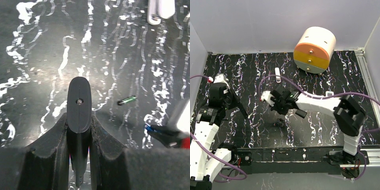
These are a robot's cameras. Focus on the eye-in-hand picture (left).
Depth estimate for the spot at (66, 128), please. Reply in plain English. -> The spot at (66, 128) has a depth from the camera of 10.7cm.
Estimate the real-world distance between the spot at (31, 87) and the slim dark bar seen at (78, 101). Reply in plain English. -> Straight-line distance, the spot at (31, 87) to the slim dark bar seen at (78, 101): 23.5cm.
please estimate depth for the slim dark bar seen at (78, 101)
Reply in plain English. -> From where the picture was taken, the slim dark bar seen at (78, 101) is about 10.1cm away.
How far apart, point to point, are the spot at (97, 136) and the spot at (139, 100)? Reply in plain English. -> The straight-line distance between the spot at (97, 136) and the spot at (139, 100) is 32.4cm.
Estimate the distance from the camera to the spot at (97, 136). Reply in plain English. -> The spot at (97, 136) sits 9.4cm from the camera.
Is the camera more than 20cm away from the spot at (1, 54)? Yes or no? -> yes
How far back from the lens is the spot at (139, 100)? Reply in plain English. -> The distance between the lens and the spot at (139, 100) is 40.3cm.
